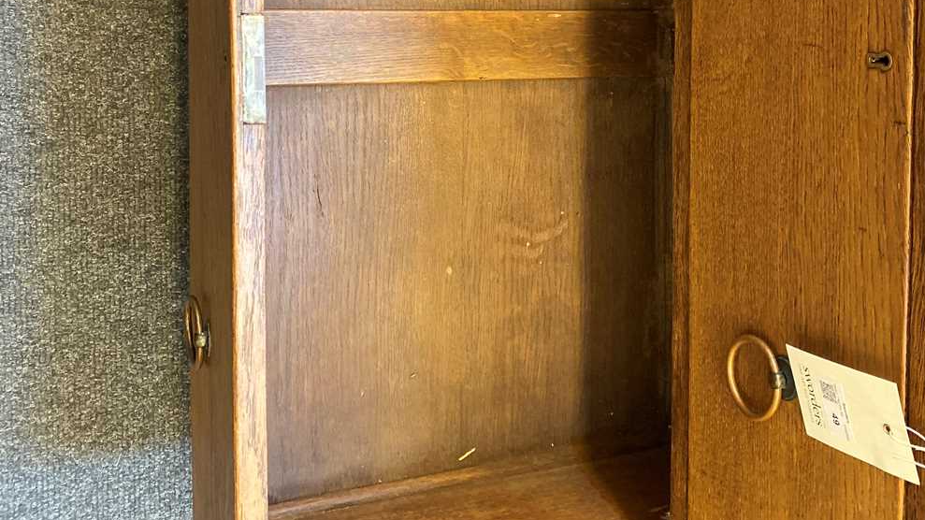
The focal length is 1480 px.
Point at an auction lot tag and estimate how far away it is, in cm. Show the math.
Pixel: (853, 412)
Opposite edges: (786, 352), (919, 480)
Apparent size = sqrt((919 - 786)^2 + (480 - 352)^2) = 185 px
Physical size ≈ 10.0 cm
Depth = focal length * physical size / apparent size = 1480 * 10.0 / 185 = 80.0 cm
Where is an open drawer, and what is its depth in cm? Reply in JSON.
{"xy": [423, 40], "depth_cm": 107.1}
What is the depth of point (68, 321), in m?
1.050
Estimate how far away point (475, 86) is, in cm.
110.3
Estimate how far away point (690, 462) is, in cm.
93.7
